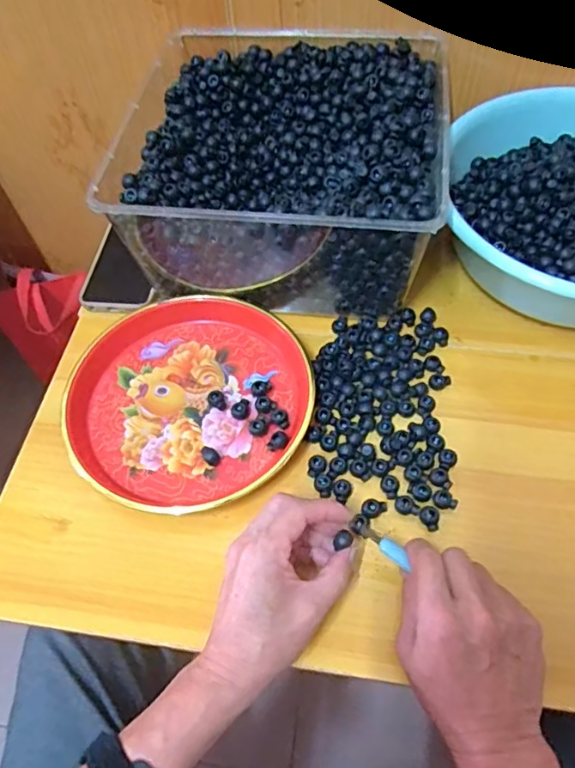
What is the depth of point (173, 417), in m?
0.506
